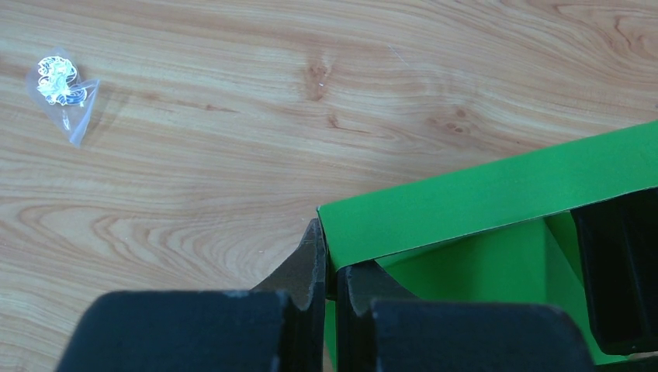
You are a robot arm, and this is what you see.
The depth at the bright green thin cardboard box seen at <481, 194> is 10.6 centimeters.
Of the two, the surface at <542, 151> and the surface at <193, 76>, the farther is the surface at <193, 76>.
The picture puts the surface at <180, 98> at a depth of 20.5 centimeters.
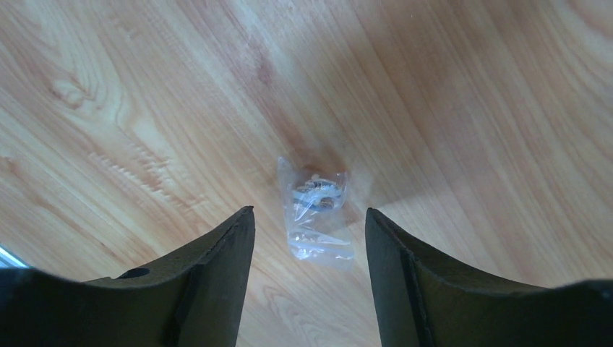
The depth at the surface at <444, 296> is 6.1 centimeters.
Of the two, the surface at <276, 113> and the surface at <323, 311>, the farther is the surface at <323, 311>.
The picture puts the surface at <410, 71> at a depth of 11.8 centimeters.
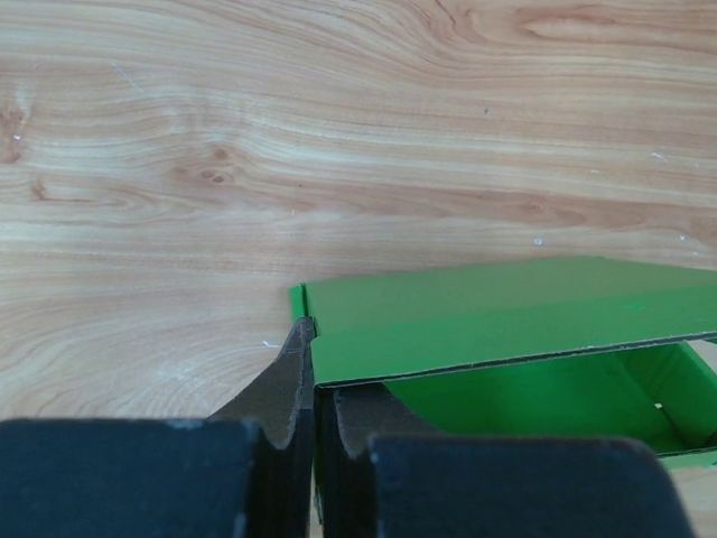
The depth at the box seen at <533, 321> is 10.7 centimeters.
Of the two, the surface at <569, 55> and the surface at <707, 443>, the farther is the surface at <569, 55>.
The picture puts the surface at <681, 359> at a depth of 16.1 centimeters.
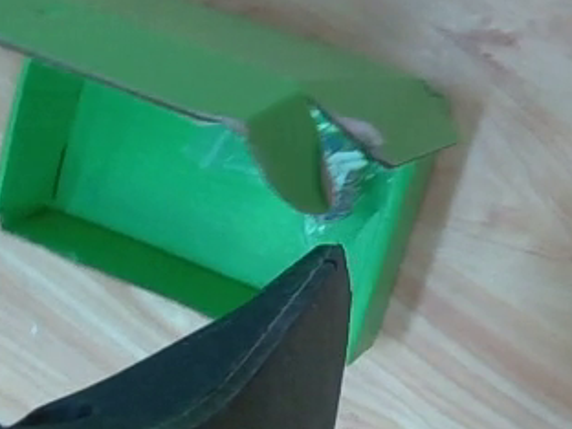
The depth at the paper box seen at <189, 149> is 26.7 centimeters.
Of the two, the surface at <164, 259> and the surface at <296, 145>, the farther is the surface at <164, 259>.
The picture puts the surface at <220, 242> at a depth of 26.6 centimeters.
